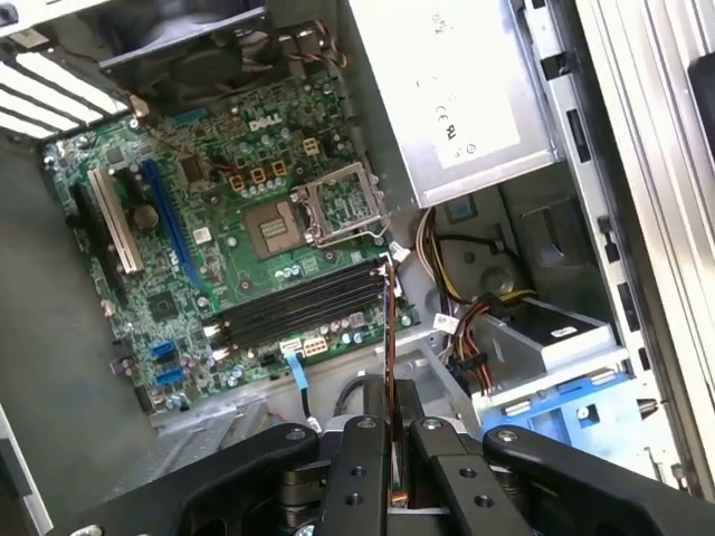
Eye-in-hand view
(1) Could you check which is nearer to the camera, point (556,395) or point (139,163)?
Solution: Point (556,395)
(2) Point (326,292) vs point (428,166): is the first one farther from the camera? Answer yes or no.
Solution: Yes
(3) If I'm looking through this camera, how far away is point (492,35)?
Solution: 22.3 centimetres
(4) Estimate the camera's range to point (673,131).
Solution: 38.4 centimetres
